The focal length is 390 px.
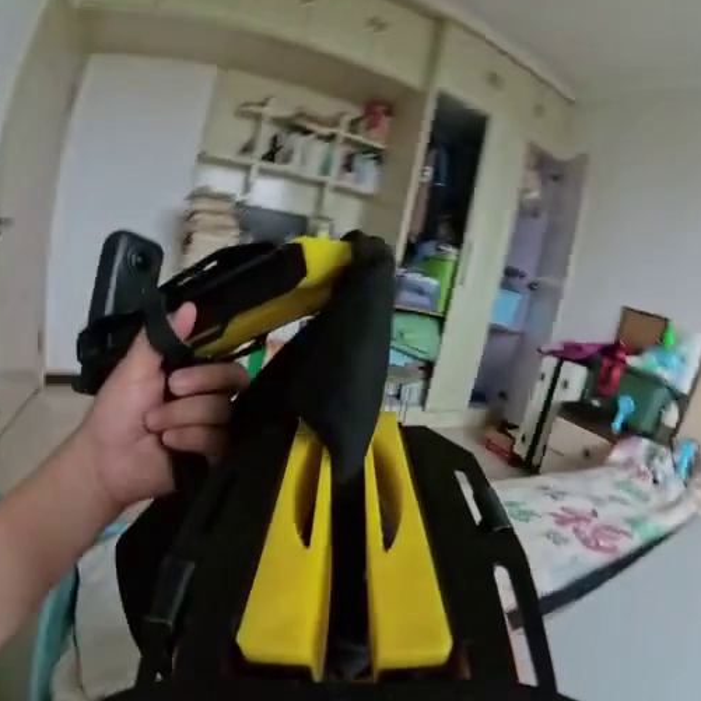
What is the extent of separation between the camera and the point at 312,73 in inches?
111.71

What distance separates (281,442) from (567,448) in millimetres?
2739

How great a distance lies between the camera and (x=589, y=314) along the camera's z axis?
3075 mm

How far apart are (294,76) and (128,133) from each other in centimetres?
137.4

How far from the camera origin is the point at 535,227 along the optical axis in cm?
361.2

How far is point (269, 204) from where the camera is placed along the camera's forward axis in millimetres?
3068

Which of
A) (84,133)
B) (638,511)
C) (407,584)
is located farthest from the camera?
(84,133)

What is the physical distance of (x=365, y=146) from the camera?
3.16 meters

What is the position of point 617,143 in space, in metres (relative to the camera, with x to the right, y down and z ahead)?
(2.362, -1.963, 2.879)

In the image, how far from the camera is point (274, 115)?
289.5 cm

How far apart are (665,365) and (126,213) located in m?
3.96

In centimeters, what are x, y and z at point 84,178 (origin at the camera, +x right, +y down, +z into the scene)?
(-196.8, -137.8, 248.1)

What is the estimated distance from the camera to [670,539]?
3.057ft

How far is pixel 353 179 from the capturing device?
322.9 cm

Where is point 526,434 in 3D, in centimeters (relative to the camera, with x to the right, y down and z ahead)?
(137.8, 61.4, 284.3)

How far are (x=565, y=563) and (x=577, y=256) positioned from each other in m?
3.22

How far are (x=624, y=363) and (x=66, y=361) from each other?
13.863 ft

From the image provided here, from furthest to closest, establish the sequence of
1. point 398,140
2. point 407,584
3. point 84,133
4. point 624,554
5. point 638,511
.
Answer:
point 398,140 > point 84,133 > point 638,511 > point 624,554 > point 407,584

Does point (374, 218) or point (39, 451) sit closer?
point (39, 451)

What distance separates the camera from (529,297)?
3.67 metres

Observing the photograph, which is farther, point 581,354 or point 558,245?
point 558,245

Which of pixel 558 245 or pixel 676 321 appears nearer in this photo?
pixel 676 321

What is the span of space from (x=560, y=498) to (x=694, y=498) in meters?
0.95
